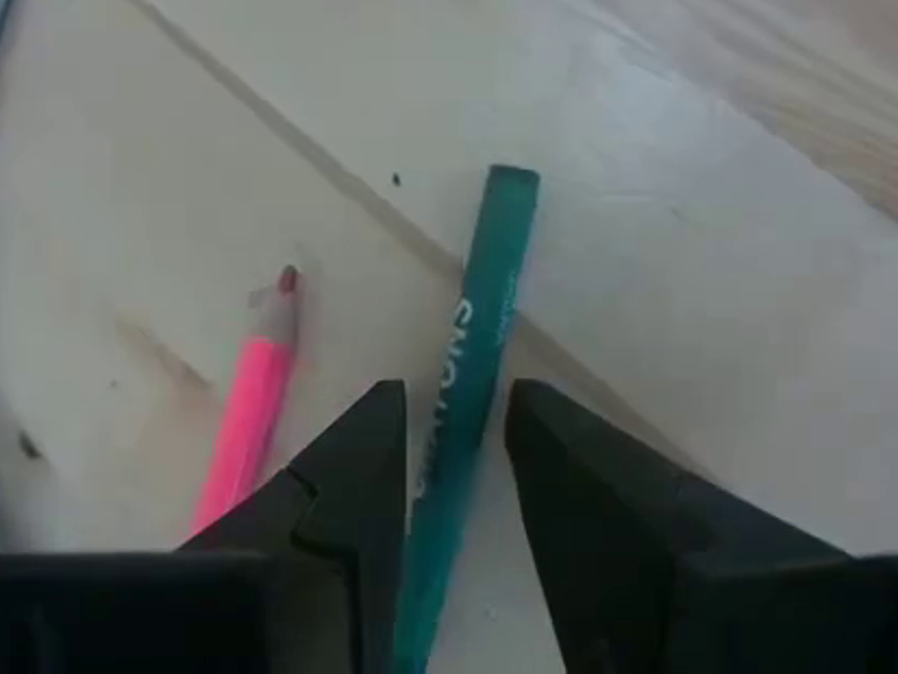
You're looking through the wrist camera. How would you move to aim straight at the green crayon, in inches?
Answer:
About 0.0 inches right and 0.2 inches up.
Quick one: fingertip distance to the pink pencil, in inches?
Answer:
Distance is 1.3 inches.
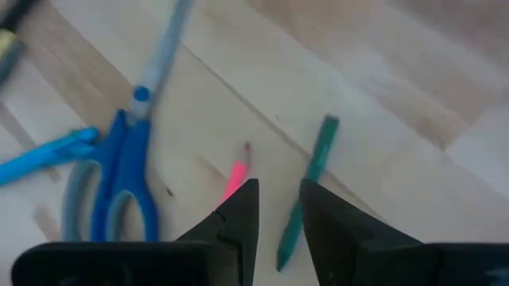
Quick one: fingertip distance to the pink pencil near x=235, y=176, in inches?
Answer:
Distance is 1.8 inches.
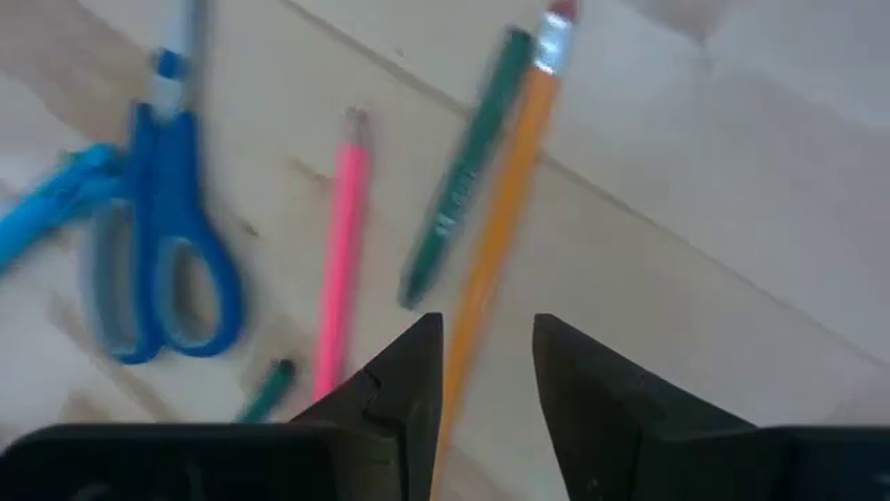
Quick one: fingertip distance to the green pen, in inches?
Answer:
Distance is 1.9 inches.
